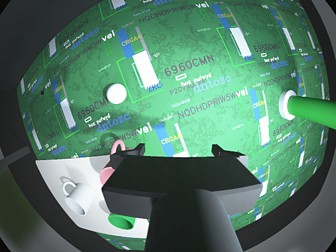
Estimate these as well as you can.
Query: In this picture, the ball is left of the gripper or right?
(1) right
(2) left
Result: 2
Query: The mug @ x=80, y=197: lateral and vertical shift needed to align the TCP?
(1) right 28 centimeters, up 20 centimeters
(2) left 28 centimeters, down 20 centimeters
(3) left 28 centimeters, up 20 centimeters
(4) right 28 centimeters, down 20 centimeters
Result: 2
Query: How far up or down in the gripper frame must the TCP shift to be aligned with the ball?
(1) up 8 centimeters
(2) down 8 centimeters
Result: 1
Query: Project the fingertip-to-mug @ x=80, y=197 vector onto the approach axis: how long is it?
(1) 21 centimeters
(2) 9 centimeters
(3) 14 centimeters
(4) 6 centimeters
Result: 4
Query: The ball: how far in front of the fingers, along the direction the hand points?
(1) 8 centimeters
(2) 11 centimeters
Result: 1
